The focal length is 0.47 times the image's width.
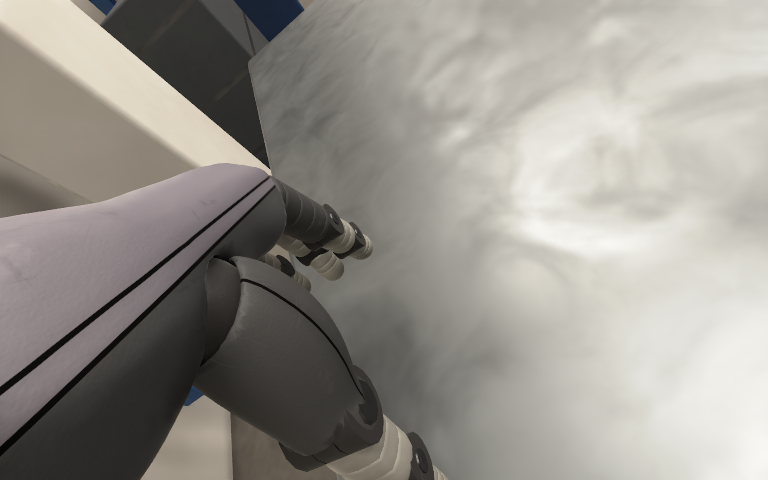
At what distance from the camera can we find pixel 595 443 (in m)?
0.150

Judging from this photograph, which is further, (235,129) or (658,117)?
(235,129)

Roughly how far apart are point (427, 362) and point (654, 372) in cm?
10.2

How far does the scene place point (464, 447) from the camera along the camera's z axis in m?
0.175

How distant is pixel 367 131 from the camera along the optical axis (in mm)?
349

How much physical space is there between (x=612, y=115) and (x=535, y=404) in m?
0.170

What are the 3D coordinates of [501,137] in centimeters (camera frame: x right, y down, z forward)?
(8.1, -7.1, 25.8)

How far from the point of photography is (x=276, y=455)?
1.254 m

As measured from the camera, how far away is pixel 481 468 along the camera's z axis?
167 mm

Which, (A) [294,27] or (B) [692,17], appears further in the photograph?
(A) [294,27]

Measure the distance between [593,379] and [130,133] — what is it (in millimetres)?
1281

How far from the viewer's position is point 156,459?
112.8 cm

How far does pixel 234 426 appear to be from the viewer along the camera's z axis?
1.415 meters

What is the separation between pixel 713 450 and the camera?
132 mm

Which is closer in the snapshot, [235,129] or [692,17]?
[692,17]

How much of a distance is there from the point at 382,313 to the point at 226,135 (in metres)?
1.556

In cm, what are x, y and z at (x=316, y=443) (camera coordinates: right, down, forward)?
(-1.6, 4.7, 8.7)

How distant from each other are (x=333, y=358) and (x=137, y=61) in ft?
5.264

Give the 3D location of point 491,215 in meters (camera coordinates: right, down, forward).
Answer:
(0.066, -0.015, 0.231)

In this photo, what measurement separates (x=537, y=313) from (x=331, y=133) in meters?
0.276

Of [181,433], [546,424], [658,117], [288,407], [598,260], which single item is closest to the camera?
[288,407]

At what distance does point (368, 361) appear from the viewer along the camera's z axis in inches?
8.87

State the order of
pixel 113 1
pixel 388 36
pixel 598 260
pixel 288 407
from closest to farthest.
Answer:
pixel 288 407, pixel 598 260, pixel 388 36, pixel 113 1
